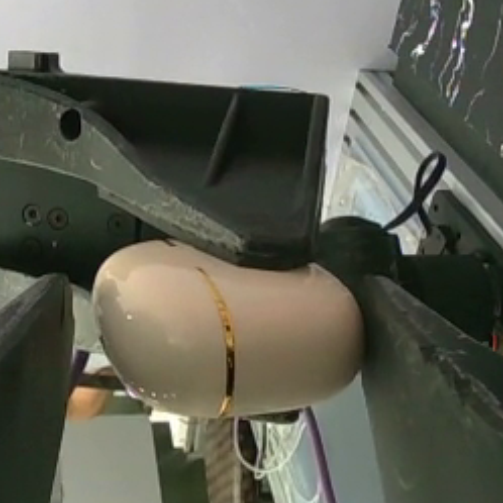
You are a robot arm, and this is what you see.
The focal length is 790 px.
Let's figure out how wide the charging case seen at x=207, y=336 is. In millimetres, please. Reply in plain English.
From the image, the width of the charging case seen at x=207, y=336 is estimated at 25 millimetres.
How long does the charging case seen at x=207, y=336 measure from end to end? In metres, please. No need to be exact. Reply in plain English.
Physically, the charging case seen at x=207, y=336 is about 0.05 metres in length.
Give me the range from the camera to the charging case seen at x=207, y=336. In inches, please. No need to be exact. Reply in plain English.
The charging case seen at x=207, y=336 lies at roughly 5 inches from the camera.
